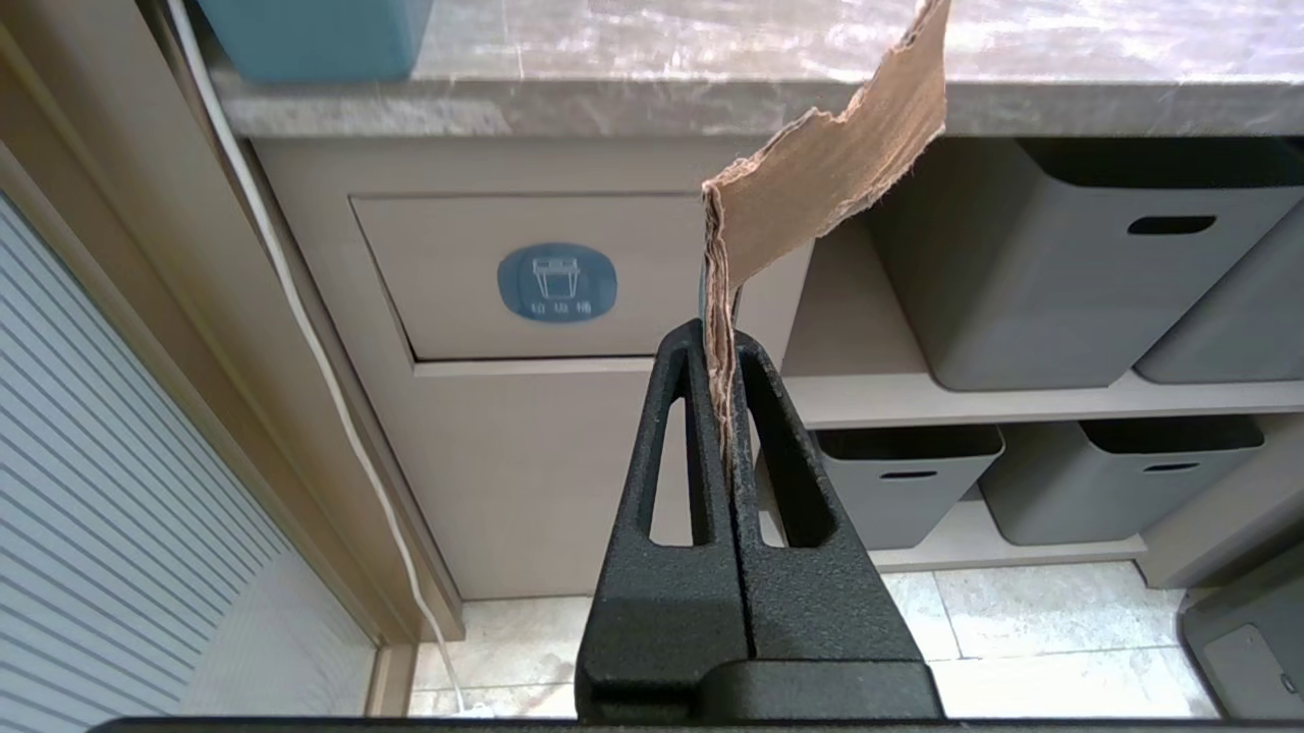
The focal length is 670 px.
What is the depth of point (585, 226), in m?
0.51
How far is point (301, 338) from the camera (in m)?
0.52
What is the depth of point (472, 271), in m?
0.54
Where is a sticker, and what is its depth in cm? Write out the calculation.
Location: (554, 276)
Endpoints: (498, 282), (616, 282)
Size in pixels = 616 - 498 = 118 px
Real size ~ 9.9 cm
Distance = focal length * real size / size in pixels = 670 * 9.9 / 118 = 56.2 cm
